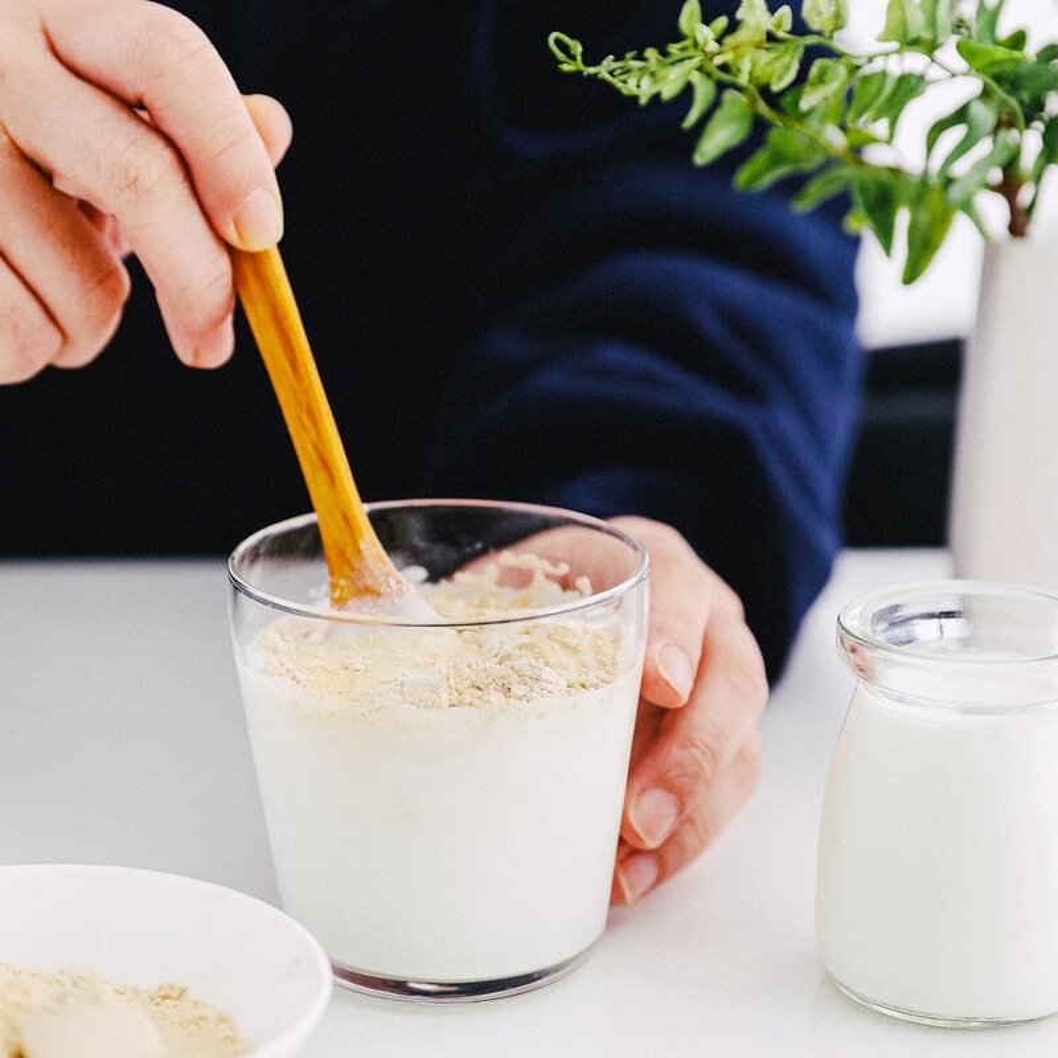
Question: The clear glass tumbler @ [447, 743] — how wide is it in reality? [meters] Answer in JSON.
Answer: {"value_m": 0.074}

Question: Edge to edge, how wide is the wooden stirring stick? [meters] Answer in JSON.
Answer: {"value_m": 0.010}

